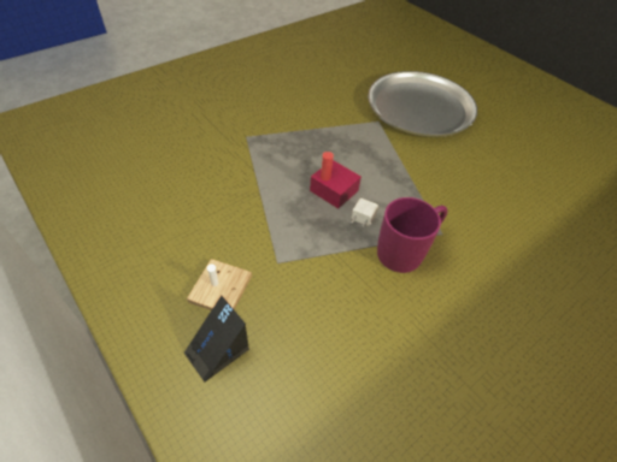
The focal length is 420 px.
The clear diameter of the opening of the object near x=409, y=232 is 72 millimeters.
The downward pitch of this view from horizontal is 51°.
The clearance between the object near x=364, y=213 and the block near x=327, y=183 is 23 millimeters.
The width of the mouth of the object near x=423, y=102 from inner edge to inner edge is 221 millimeters.
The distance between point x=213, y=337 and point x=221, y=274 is 112 millimeters.
